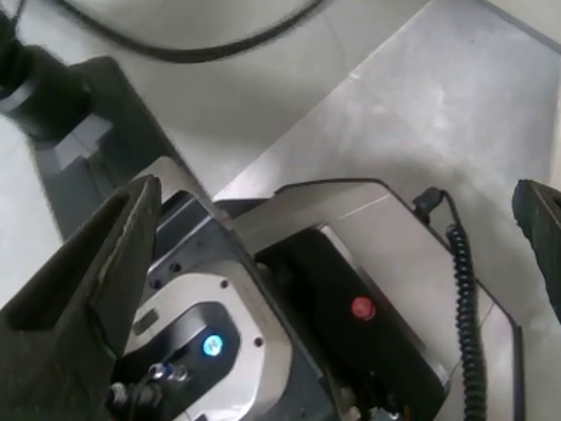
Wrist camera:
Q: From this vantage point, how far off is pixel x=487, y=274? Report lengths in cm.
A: It's roughly 71.7 cm from the lens.
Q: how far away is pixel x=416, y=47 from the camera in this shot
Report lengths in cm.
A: About 88.3 cm.
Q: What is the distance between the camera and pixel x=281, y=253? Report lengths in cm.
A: The camera is 63.2 cm from pixel x=281, y=253.
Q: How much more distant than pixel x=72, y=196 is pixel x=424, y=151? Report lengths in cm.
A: By about 35.4 cm.
